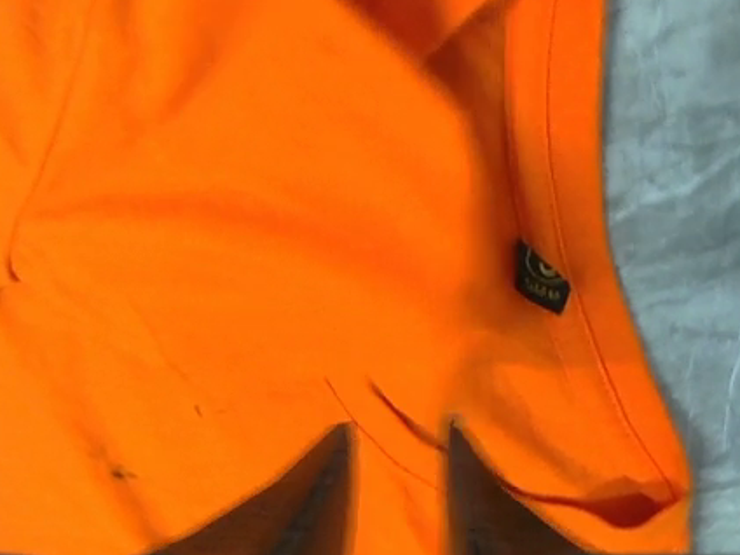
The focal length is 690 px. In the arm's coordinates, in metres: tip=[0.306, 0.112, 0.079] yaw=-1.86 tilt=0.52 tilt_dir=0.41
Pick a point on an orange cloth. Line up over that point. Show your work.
Orange cloth: at (194, 199)
Where the gripper would land: (477, 327)
Error right in the picture ≈ -0.090 m
Error up in the picture ≈ 0.032 m
Picture right, in the arm's axes = (cos(yaw), sin(yaw)) = (cos(-1.86), sin(-1.86)) = (-0.285, -0.958)
Picture up, in the arm's axes = (-sin(yaw), cos(yaw)) = (0.958, -0.285)
Move = error right · picture right + error up · picture up = -0.090 · (-0.285, -0.958) + 0.032 · (0.958, -0.285) = (0.056, 0.077) m
New position = tip + move = (0.306, 0.112) + (0.056, 0.077) = (0.362, 0.189) m
Length of the move = √(0.056² + 0.077²) = 0.095 m
Lined up before the move (within 0.02 m)? 0.095 ≥ 0.02, so no
